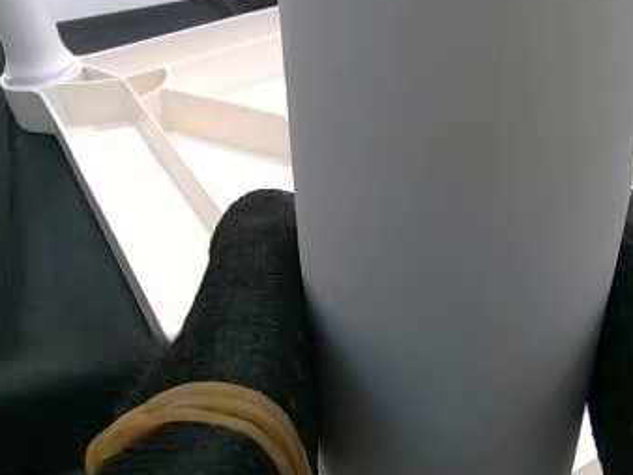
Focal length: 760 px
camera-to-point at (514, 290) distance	6.5 cm
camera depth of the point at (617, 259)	7.7 cm
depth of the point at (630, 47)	5.8 cm
